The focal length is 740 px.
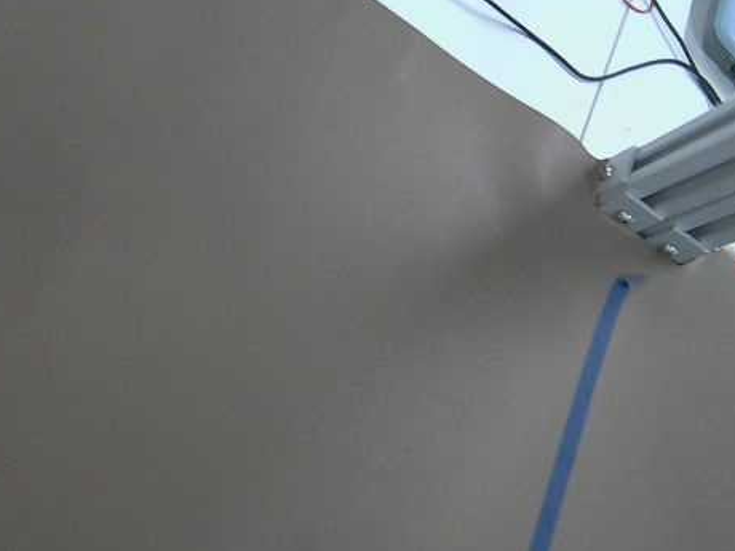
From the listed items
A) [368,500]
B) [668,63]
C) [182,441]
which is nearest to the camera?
[182,441]

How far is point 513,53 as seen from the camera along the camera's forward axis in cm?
56.8

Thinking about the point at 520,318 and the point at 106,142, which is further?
the point at 520,318

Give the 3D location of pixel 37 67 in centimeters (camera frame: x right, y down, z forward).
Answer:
(-13.7, -8.6, 30.0)

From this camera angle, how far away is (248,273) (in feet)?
1.042

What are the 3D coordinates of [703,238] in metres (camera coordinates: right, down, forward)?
(0.178, -0.020, 0.401)

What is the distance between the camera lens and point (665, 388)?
40.2cm

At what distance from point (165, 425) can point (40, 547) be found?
0.193 ft

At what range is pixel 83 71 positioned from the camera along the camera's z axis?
1.010ft

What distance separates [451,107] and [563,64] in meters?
0.242

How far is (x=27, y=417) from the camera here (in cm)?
26.8

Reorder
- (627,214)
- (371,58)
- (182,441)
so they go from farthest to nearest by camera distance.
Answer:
(627,214) > (371,58) > (182,441)

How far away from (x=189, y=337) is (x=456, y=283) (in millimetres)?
132

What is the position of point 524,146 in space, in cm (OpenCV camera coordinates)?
(8.4, -7.0, 40.1)

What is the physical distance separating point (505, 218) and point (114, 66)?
203 mm

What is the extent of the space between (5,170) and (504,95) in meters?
0.253

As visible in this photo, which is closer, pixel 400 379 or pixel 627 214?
pixel 400 379

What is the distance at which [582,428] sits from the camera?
14.70 inches

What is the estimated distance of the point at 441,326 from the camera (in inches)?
13.87

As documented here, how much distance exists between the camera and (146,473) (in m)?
0.281

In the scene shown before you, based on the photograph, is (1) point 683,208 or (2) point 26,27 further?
(1) point 683,208

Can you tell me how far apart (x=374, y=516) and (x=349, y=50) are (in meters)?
0.220

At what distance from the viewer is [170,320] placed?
0.299 m
